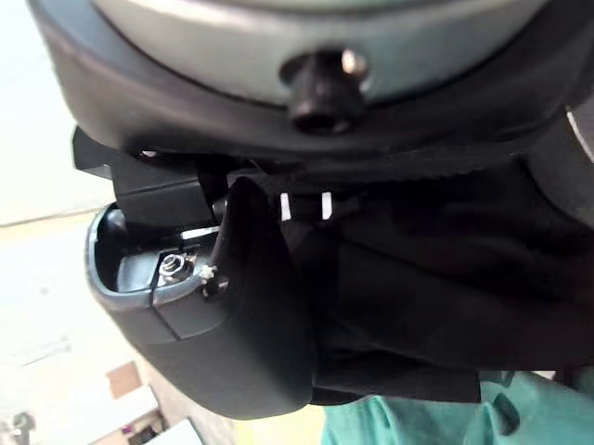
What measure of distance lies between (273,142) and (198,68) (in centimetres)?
1.6

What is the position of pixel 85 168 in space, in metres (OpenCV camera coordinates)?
(-0.052, -0.014, 0.068)

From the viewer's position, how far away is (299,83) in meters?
0.04

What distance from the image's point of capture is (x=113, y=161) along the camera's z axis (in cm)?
6.6

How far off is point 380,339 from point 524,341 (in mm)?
48

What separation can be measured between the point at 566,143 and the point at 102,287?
0.14 meters

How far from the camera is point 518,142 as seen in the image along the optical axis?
0.212 ft

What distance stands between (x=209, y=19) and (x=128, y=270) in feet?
0.18

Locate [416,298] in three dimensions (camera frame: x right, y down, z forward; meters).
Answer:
(0.041, 0.026, 0.100)

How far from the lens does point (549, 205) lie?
0.330 ft

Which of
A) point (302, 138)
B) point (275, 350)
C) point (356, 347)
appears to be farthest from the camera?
point (356, 347)

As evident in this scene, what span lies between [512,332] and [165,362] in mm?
108

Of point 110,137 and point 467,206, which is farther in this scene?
point 467,206

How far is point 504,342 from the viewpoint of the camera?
3.76 inches

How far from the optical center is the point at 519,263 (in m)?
0.10

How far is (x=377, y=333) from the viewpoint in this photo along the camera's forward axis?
3.94 inches

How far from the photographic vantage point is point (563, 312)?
0.313 ft

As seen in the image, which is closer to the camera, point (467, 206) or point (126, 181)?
point (126, 181)

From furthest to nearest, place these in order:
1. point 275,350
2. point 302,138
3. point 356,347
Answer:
point 356,347, point 275,350, point 302,138

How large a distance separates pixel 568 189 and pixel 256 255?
0.11 m

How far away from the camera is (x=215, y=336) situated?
6.2 centimetres

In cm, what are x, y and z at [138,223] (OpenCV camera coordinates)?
(-3.9, -0.1, 6.8)

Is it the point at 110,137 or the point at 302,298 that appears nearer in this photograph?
the point at 110,137
